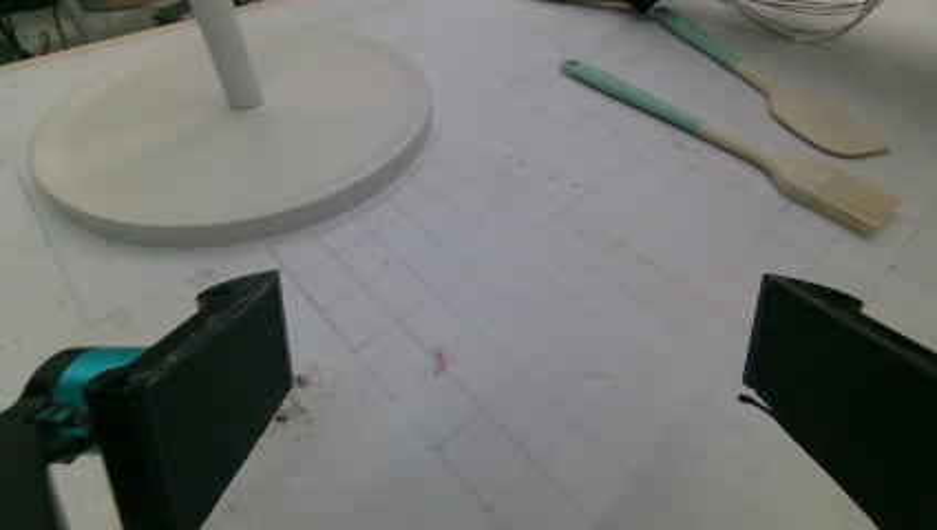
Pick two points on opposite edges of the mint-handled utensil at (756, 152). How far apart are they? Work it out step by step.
True span ≈ 19.1 cm
Edges: (581, 62), (887, 220)
Span in pixels = √((887 − 581)² + (220 − 62)²) = 344 px
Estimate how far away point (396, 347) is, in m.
0.18
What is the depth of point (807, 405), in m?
0.08
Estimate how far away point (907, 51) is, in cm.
35.6
